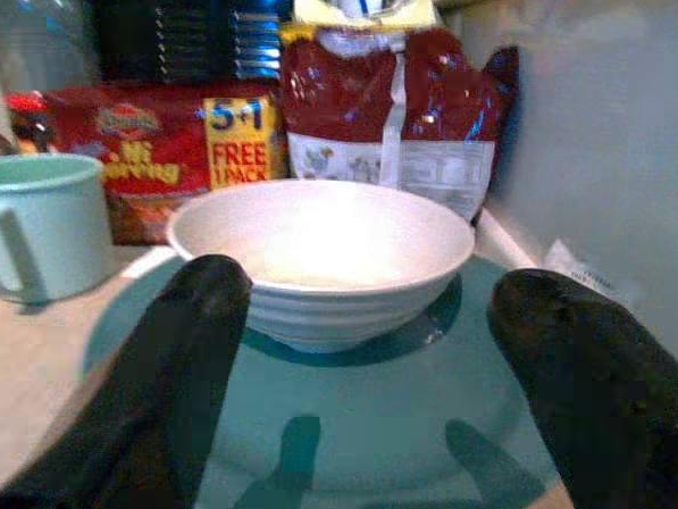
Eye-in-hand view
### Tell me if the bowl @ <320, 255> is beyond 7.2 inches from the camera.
Yep.

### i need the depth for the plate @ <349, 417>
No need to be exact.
19 centimetres.

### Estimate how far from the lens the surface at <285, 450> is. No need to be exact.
18 centimetres.

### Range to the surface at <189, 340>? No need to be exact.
7 centimetres.

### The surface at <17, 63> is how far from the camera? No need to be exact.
42 centimetres.

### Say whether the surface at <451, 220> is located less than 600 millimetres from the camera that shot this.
Yep.

